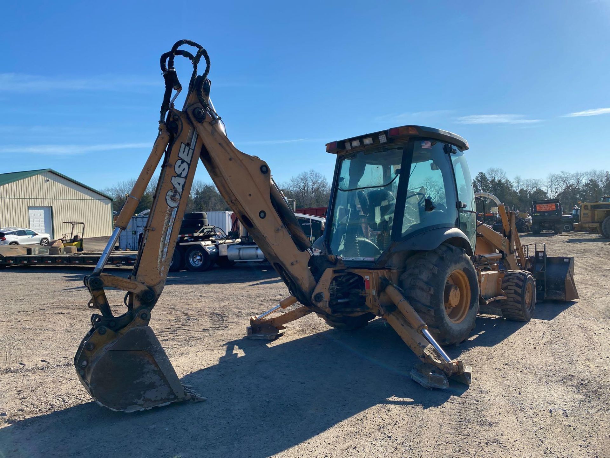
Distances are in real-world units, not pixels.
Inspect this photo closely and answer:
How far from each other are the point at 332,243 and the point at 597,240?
83.7 ft

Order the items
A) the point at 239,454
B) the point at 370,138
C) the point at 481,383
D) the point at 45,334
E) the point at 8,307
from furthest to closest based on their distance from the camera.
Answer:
the point at 8,307
the point at 45,334
the point at 370,138
the point at 481,383
the point at 239,454

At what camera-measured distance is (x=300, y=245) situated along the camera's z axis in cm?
537

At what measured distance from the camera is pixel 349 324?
6773mm

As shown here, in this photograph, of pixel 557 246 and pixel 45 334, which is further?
pixel 557 246

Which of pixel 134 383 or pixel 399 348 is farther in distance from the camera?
pixel 399 348

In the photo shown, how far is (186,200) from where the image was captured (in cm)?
438

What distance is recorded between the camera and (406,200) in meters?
5.73

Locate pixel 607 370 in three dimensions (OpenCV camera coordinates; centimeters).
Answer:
(322, 150, 500)

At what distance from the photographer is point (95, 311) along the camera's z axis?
8.99m

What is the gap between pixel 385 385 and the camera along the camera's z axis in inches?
187

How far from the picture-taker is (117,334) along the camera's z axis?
395 centimetres

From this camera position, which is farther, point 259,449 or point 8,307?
point 8,307

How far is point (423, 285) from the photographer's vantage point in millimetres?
5414

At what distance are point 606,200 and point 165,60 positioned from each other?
33.7 m

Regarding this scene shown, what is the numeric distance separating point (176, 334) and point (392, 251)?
3594 mm

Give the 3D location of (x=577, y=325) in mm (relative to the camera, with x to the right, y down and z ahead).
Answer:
(4063, 1436, 7004)

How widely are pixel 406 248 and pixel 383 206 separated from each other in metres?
0.65

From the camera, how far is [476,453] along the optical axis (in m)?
3.35

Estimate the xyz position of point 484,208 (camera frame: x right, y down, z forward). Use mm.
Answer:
(2904, -336, 7602)

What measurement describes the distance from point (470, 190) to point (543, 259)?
303cm

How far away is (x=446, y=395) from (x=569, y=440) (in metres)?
1.12

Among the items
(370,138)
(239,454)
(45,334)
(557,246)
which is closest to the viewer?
(239,454)
